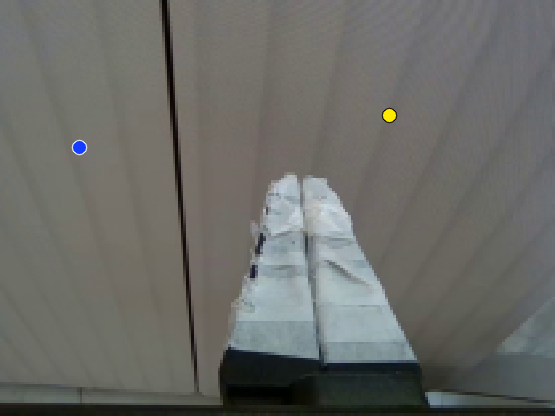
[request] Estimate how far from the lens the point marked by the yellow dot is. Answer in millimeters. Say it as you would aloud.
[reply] Two hundred seventy-one millimetres.
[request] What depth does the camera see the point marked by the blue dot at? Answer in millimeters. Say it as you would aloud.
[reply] Two hundred eighty-six millimetres.
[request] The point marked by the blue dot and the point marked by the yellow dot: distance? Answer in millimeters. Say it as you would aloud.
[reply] Two hundred thirty-five millimetres.
